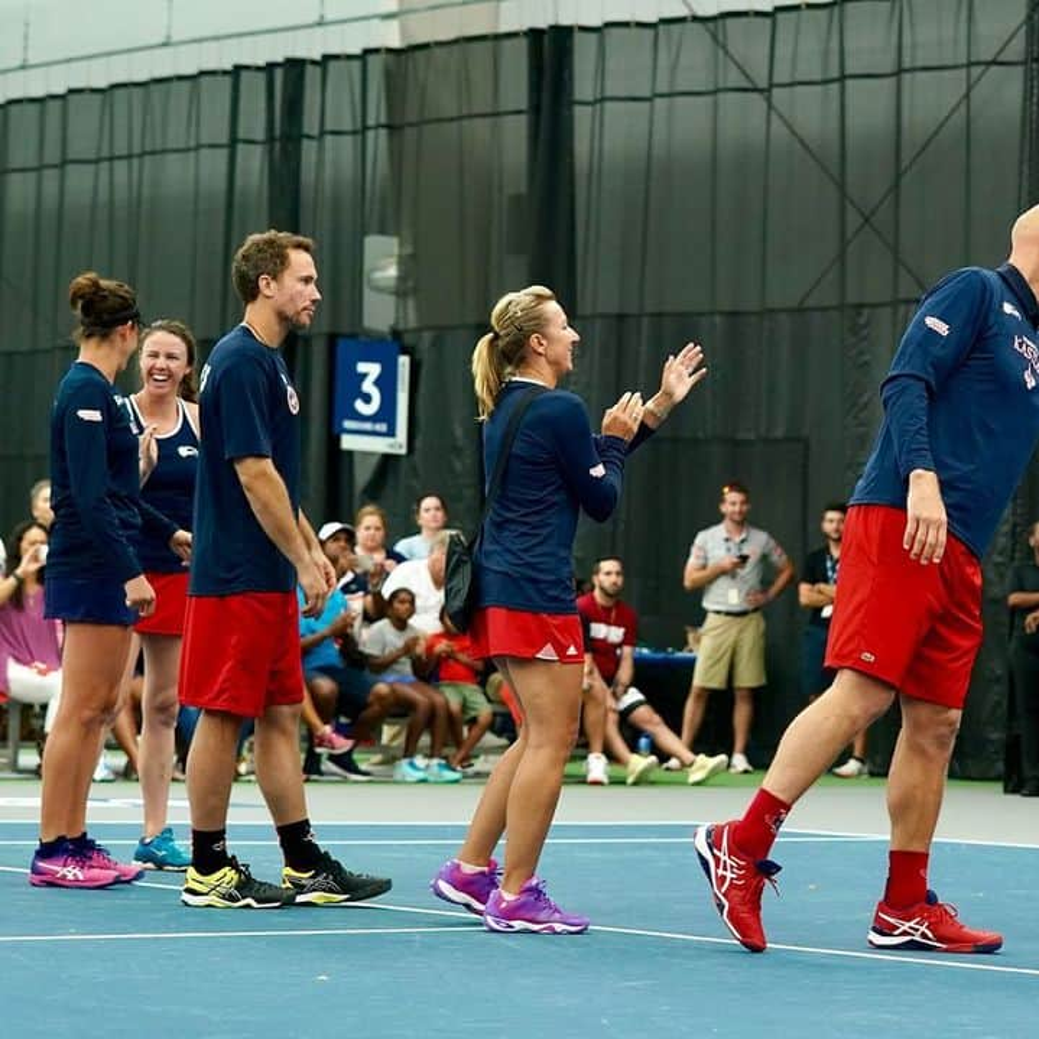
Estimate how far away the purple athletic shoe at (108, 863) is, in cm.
760.9
